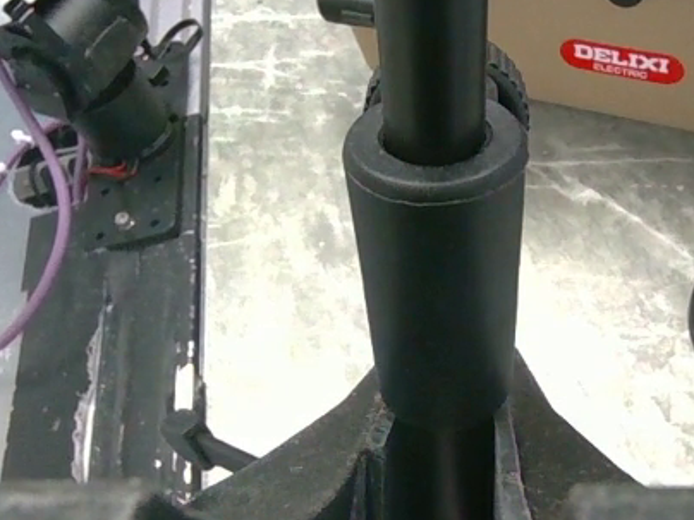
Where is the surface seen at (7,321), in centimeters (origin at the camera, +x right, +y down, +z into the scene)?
(-22.6, 4.2, 55.5)

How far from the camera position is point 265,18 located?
2.183 feet

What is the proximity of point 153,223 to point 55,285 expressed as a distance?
0.077 metres

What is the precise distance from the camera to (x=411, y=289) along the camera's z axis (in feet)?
0.265

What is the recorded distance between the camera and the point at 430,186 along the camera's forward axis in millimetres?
71

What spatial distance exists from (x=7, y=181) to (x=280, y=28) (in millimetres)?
246

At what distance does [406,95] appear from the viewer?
68mm

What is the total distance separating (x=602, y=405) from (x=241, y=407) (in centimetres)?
21.6

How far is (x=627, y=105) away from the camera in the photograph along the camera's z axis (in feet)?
1.556

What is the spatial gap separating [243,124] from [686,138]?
33.3 cm

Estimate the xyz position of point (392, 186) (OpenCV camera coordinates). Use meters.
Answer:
(0.005, -0.007, 0.072)

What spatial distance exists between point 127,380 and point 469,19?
472 millimetres

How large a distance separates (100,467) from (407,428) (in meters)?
0.413

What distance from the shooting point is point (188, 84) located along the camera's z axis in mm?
633

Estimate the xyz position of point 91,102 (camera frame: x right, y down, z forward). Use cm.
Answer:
(-16.7, -10.6, 53.8)

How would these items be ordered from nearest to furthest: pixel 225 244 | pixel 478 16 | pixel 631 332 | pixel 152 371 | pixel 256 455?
pixel 478 16 < pixel 631 332 < pixel 256 455 < pixel 152 371 < pixel 225 244

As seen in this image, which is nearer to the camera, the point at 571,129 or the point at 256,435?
the point at 256,435

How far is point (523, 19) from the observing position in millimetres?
451

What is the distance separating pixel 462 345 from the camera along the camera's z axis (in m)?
0.087

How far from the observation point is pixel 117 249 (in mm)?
560

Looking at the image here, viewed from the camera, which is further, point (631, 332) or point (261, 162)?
point (261, 162)

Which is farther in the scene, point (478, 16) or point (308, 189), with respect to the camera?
point (308, 189)

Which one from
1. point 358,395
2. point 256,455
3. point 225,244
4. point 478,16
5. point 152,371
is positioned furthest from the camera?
point 225,244
